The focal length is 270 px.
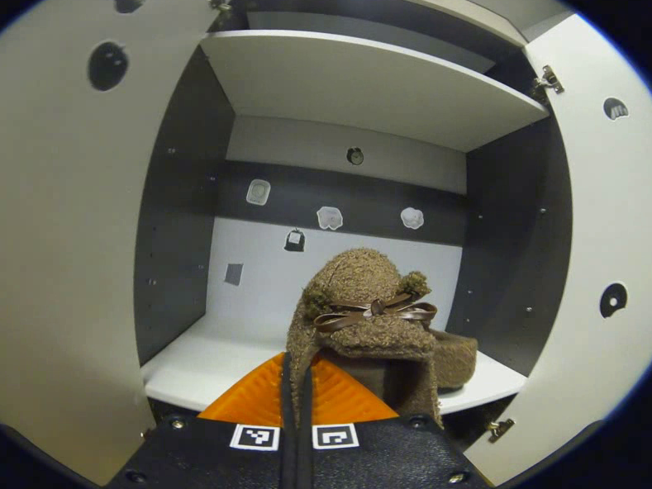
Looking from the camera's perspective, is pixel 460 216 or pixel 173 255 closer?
pixel 173 255

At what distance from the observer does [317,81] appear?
1.005 feet

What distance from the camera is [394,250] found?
18.32 inches

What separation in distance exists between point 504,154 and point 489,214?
0.403 ft

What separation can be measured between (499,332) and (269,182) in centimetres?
47.3

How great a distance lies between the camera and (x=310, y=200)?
1.452 ft

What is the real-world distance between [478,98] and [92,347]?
0.519 metres

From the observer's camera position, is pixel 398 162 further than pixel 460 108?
Yes

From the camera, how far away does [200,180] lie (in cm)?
33.1

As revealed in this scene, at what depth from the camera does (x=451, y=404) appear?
0.221 metres

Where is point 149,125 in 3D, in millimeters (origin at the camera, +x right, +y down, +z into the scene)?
(-133, -104, 150)

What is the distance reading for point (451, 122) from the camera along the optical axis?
0.365m

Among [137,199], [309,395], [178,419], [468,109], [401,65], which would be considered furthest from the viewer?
[468,109]

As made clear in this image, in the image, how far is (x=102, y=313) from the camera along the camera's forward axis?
13.1 centimetres

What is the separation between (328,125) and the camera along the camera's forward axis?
43.9 centimetres

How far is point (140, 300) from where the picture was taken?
210 millimetres

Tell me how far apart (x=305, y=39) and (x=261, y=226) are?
0.337 m

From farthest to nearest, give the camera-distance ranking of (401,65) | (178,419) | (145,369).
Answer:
(401,65)
(145,369)
(178,419)

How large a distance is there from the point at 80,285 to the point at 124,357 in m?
0.093

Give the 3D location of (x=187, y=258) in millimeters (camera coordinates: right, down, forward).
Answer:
(-194, 23, 336)

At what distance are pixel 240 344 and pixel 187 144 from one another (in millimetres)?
317

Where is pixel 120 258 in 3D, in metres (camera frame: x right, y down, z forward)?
(-0.150, 0.013, 0.152)

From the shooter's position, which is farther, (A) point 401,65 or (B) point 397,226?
(B) point 397,226
